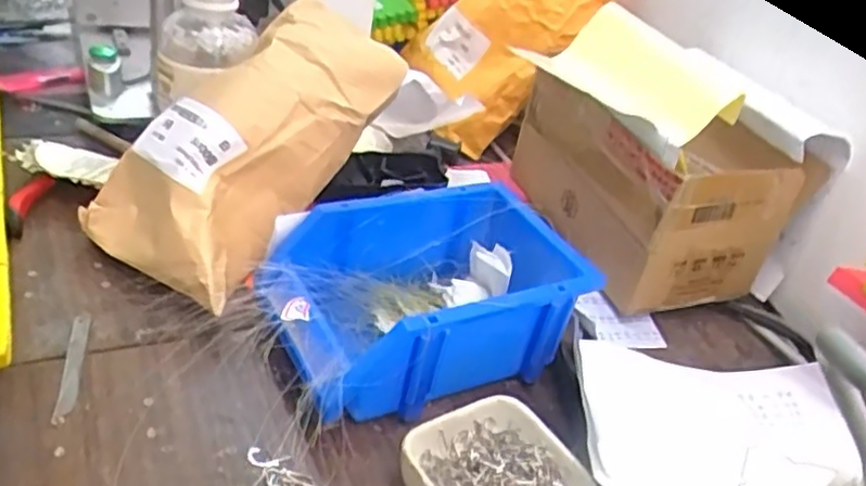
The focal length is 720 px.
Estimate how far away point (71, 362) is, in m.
0.402
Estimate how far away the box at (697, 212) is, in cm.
57.8
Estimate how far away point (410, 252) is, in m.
0.415
